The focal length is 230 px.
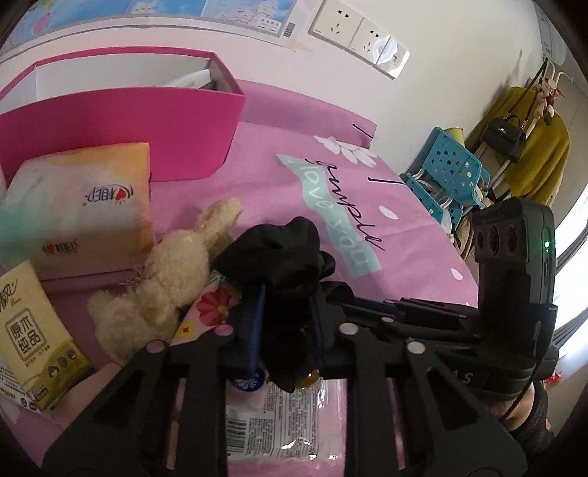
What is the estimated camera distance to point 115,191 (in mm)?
101

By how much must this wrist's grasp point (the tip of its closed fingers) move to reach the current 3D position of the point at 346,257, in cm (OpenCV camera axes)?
(6.0, -0.8, 8.5)

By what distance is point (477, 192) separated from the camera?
0.574 metres

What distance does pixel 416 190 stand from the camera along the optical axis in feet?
2.338

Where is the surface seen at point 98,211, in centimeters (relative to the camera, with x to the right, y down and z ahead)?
(-10.0, -1.0, 9.0)

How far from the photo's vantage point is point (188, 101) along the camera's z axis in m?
0.137

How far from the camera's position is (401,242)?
0.900 feet

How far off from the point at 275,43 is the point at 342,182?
25.8 cm

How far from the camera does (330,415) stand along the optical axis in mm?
110

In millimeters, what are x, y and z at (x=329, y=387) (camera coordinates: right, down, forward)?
(30, 106, 124)

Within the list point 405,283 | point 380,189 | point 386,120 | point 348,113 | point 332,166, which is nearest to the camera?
point 405,283

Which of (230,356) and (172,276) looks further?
(172,276)

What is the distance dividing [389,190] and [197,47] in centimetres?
39.0

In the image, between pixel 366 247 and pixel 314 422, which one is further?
pixel 366 247

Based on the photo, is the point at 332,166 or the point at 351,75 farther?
the point at 351,75

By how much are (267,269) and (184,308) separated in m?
0.049

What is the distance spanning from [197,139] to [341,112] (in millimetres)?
362

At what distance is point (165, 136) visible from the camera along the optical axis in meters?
0.152

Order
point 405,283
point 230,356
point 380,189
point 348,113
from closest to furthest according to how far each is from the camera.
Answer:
point 230,356
point 405,283
point 380,189
point 348,113

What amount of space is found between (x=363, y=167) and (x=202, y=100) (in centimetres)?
31.9

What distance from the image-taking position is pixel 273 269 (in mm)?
104

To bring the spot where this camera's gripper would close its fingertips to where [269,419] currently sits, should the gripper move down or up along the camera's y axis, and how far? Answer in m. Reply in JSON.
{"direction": "down", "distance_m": 0.072}

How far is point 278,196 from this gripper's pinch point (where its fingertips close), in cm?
12.2

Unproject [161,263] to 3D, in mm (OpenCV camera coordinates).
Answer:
(-57, 15, 93)

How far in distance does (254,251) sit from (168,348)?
0.212ft

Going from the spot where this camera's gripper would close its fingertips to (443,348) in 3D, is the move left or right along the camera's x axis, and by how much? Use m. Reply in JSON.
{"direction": "right", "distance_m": 0.074}

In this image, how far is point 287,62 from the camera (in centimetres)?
31.0
